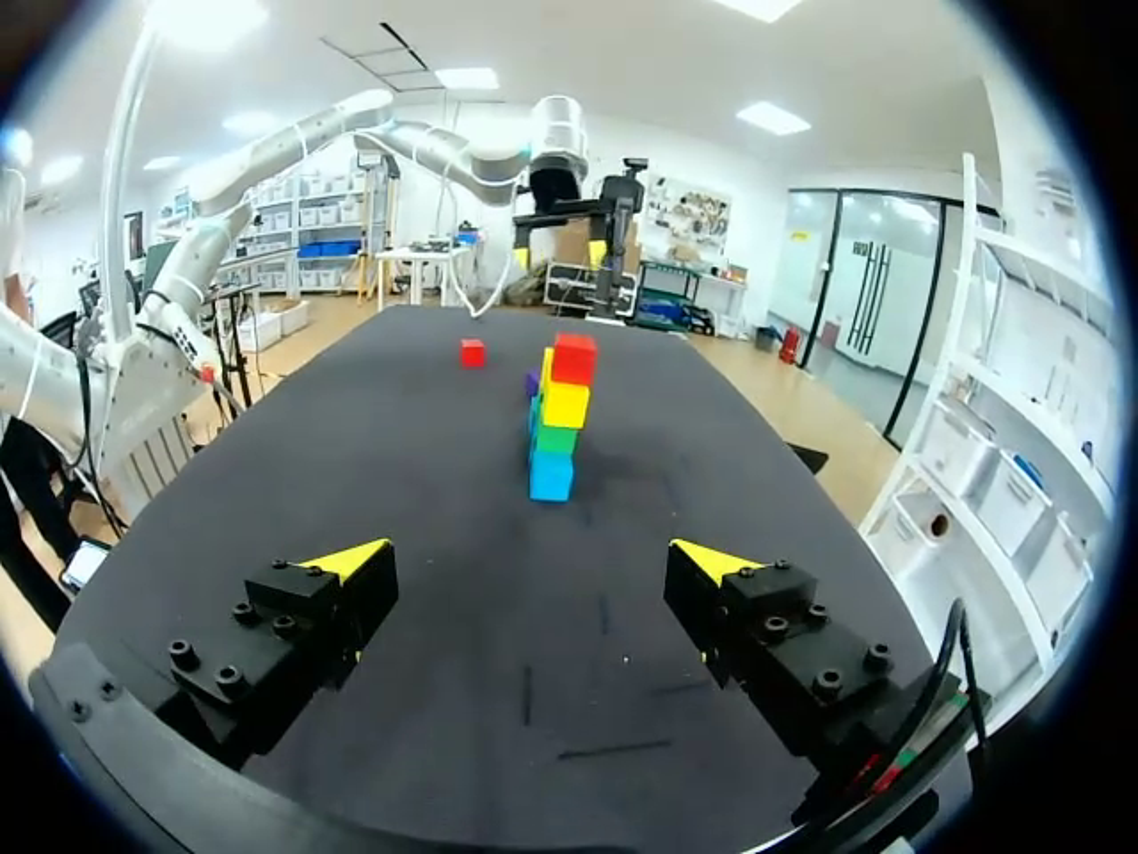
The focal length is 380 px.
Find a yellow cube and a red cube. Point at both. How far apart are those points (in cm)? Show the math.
Yellow cube: at (566, 401), depth ≈ 27.7 cm
Red cube: at (575, 351), depth ≈ 26.8 cm
Gap in the image plane ≈ 3.6 cm
Depth gap = 27.7 - 26.8 = 0.9 cm
Total distance = √(gap in the image plane² + depth gap²) = √(3.6² + 0.9²) = 3.7 cm
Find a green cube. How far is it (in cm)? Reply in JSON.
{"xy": [555, 440], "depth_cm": 28.7}
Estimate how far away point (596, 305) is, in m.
2.745
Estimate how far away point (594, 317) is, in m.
2.716
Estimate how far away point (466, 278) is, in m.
3.767
